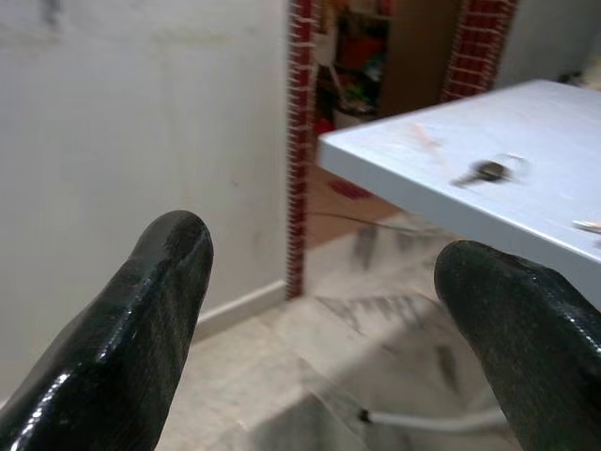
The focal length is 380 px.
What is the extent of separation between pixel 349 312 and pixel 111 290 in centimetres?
120.1

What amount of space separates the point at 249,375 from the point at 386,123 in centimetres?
74.0

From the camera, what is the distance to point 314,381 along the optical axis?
3.274 ft

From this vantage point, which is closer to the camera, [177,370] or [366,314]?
[177,370]

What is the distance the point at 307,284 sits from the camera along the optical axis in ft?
4.354

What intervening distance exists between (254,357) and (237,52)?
0.778m

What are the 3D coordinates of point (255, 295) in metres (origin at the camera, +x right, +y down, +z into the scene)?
(-0.136, 0.213, 1.151)

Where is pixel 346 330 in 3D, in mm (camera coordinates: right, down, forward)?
(136, 319, 1153)

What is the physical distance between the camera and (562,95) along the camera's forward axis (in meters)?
0.886

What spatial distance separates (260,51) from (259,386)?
0.819 metres

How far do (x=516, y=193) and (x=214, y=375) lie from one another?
86.5 cm

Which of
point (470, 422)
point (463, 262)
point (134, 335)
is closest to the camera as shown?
point (134, 335)

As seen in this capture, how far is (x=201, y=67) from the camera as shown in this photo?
0.808 m

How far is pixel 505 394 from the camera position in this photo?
0.255 feet

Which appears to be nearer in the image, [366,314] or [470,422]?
[470,422]

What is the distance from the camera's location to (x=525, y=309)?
0.071 metres

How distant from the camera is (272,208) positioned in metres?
1.056

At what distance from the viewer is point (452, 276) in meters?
0.098

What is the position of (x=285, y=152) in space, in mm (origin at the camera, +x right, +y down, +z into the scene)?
(-40, -189, 998)

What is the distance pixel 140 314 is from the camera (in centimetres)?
6.2

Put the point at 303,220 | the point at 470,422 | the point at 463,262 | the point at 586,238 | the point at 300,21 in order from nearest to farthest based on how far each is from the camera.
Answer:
the point at 463,262, the point at 586,238, the point at 470,422, the point at 300,21, the point at 303,220

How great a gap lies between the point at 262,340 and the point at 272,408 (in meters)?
0.213

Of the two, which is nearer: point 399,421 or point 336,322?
point 399,421
